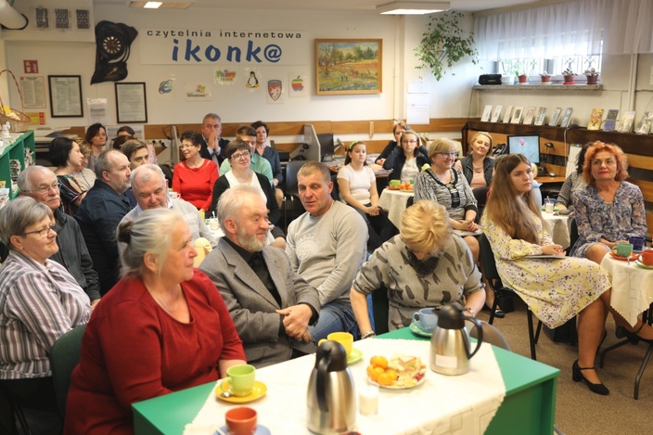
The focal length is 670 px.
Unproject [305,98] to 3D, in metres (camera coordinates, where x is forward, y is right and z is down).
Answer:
(9.27, -0.29, -1.63)

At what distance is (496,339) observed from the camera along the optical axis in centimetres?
256

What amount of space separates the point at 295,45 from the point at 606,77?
3939 millimetres

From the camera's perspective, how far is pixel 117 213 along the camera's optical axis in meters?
3.96

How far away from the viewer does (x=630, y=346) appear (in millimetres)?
4500

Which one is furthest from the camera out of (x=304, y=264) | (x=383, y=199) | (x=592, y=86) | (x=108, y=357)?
(x=592, y=86)

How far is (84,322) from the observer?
2890mm

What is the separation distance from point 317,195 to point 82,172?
2.76 m

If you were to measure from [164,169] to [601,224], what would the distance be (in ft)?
15.2

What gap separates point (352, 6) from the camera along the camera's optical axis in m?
8.75

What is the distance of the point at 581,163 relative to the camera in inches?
202

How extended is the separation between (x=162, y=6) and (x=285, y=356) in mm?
5983

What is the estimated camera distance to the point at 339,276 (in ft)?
11.0

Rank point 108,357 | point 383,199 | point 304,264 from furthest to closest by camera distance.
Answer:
point 383,199 > point 304,264 > point 108,357

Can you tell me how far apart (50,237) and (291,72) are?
21.6 feet

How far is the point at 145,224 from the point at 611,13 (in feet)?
22.1

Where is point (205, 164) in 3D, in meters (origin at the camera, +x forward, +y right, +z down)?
(5.91, -1.06, -0.46)

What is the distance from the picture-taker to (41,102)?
8.22 m

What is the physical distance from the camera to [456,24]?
960 centimetres

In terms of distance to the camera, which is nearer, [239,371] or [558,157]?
[239,371]

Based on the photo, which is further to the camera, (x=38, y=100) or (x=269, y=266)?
(x=38, y=100)

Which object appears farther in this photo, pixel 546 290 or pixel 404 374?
pixel 546 290

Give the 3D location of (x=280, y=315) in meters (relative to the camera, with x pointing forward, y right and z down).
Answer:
(2.80, -0.19, 0.41)
